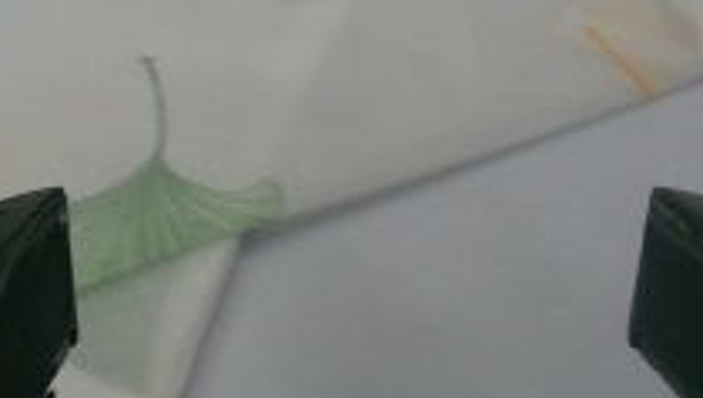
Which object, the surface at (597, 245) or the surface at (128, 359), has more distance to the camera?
The surface at (597, 245)
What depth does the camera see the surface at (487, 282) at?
6.1 inches
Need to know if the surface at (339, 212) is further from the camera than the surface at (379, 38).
No
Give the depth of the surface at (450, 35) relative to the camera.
7.6 inches
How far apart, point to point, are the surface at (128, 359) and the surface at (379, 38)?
4.1 inches
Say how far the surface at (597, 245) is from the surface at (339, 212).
2.2 inches
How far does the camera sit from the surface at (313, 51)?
7.4 inches
